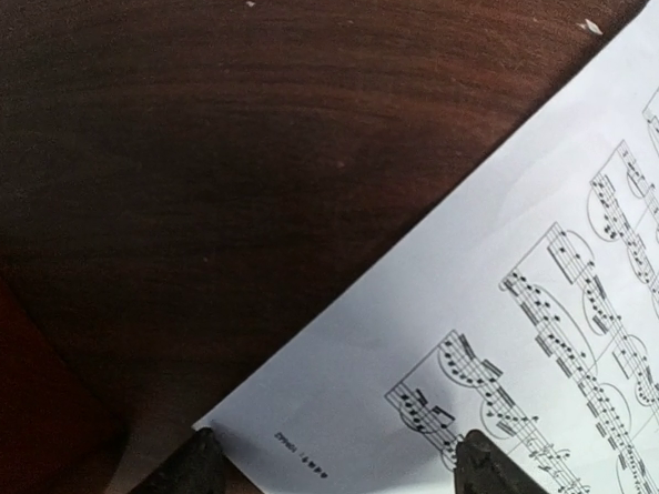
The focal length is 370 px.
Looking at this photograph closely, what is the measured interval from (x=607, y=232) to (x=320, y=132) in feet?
0.319

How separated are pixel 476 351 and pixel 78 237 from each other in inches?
4.77

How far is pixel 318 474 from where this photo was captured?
94 mm

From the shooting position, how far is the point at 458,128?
9.9 cm

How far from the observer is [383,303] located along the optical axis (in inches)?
3.80

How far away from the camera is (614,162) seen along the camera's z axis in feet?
0.330

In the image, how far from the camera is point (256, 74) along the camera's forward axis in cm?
9.8

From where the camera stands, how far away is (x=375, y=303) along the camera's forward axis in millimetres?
97

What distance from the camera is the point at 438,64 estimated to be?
10.0 centimetres

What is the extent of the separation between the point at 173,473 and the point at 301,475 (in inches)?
1.66

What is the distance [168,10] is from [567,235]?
0.478ft

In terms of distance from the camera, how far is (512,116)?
10.0 centimetres

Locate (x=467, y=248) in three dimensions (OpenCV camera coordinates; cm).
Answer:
(3.8, 0.0, 9.8)

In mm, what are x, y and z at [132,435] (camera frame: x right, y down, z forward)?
(-60, 57, 93)

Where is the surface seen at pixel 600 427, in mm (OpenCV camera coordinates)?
(96, 63, 97)

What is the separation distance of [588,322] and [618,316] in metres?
0.015

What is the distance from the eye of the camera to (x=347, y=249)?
0.319 ft

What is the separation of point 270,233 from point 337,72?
1.95 inches
